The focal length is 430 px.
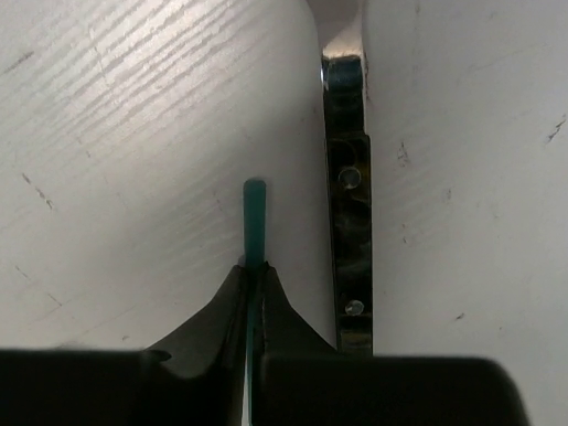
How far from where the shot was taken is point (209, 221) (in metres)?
0.14

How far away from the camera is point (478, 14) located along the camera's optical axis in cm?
11.7

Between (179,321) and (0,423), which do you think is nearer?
(0,423)

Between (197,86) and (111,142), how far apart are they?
0.03m

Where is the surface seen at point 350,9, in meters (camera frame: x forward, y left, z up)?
(0.115, -0.017, 0.053)

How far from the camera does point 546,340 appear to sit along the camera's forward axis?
162 mm

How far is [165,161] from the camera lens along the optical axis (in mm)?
131

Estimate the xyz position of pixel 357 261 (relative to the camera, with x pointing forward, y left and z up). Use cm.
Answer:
(13.7, -2.3, -1.5)

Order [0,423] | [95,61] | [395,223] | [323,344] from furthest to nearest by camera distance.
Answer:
1. [395,223]
2. [95,61]
3. [323,344]
4. [0,423]

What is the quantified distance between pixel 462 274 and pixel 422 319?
0.87 inches

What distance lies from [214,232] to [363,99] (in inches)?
2.44

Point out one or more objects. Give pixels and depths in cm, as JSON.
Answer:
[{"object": "teal chopstick", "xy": [254, 214], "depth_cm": 13.9}]

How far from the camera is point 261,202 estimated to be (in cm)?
13.7

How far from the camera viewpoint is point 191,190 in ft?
0.44

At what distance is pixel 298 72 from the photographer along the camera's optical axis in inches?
4.80

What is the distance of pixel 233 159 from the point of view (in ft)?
0.43

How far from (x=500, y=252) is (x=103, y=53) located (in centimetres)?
13.8

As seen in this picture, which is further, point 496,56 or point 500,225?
point 500,225
